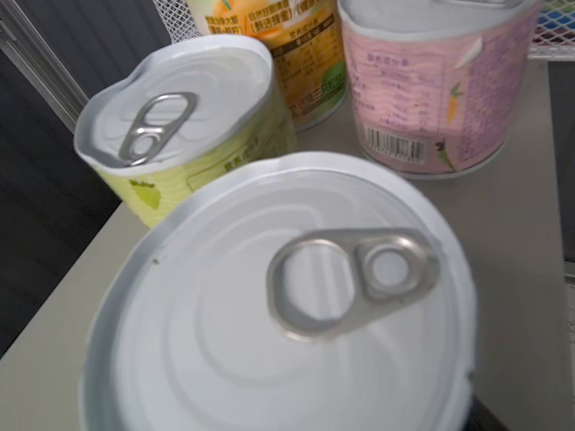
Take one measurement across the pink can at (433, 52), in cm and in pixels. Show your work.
Physical size ≈ 7.2 cm
Opposite edges: (342, 26), (523, 78)
Size in the image = √((523 - 342)² + (78 - 26)²) = 188 px
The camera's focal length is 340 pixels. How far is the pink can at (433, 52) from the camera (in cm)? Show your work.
Depth = focal length · physical size / size in the image = 340 · 7.2 / 188 = 13.0 cm
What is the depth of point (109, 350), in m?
0.073
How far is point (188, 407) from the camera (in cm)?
6.3
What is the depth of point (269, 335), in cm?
6.8
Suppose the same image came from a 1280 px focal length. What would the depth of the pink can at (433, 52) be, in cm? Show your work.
Depth = focal length · physical size / size in the image = 1280 · 7.2 / 188 = 49.0 cm
